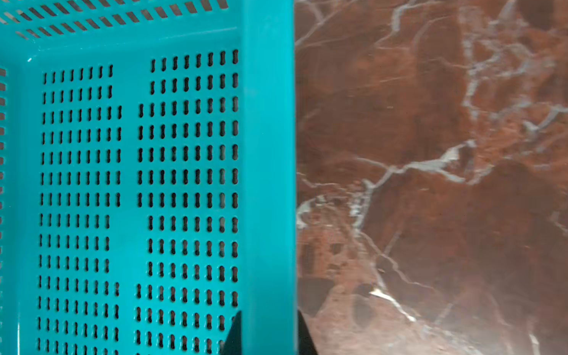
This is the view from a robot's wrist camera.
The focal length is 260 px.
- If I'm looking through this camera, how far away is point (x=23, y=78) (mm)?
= 186
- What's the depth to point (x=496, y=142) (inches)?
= 5.9
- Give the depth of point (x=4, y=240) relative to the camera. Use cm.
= 17.4
